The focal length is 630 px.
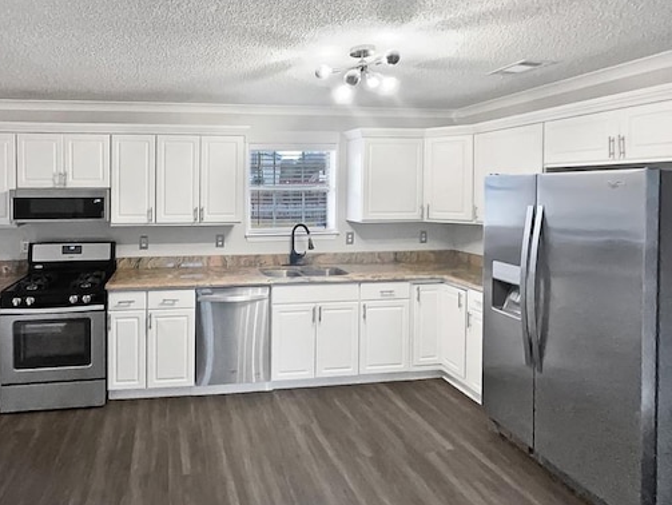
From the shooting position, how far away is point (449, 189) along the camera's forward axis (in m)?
5.30

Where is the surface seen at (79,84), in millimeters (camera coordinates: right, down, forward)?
(-1786, -1166, 4351)

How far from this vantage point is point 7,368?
4253 mm

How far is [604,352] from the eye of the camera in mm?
2958

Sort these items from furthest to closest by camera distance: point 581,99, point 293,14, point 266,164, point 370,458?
point 266,164, point 581,99, point 370,458, point 293,14

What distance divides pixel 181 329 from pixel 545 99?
318cm

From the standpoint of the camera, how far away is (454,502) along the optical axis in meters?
3.15

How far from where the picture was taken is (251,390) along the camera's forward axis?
16.0 feet

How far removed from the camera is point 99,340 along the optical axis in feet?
14.5

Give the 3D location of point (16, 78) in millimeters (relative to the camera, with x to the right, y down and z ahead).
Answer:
(-2106, -1149, 4106)

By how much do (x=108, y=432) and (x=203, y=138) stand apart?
234cm

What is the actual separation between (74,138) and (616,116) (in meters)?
3.73

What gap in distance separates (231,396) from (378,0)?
3179mm

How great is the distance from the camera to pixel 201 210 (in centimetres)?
501

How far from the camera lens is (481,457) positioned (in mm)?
3716

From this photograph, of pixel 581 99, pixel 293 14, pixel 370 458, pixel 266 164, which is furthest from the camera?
pixel 266 164

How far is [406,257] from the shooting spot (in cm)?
590

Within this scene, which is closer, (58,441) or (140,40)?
(140,40)

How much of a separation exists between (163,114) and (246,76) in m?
1.40

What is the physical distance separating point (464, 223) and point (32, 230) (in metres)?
3.61

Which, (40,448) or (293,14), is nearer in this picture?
(293,14)

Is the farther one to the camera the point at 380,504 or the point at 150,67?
the point at 150,67

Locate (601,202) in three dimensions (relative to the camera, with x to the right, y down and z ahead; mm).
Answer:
(1225, -229, 2975)
